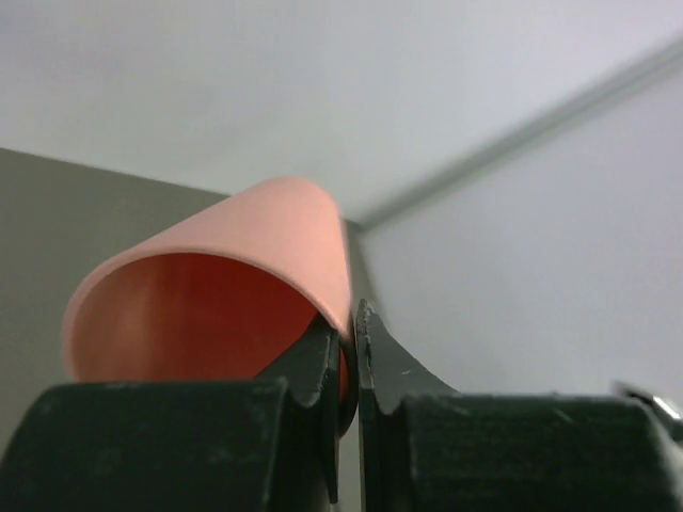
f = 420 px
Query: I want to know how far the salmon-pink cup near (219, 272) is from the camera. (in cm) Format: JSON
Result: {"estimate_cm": 18.1}
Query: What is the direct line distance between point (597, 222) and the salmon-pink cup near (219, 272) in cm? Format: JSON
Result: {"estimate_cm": 74.6}
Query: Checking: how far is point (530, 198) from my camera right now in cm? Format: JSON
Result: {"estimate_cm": 81.0}
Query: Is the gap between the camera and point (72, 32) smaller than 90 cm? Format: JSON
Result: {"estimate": true}
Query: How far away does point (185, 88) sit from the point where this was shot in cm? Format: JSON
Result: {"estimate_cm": 47.0}
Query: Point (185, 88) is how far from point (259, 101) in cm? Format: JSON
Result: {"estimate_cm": 9.0}
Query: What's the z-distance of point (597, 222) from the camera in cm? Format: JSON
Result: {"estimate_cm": 73.2}
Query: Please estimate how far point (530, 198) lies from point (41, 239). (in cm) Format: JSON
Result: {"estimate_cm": 79.2}
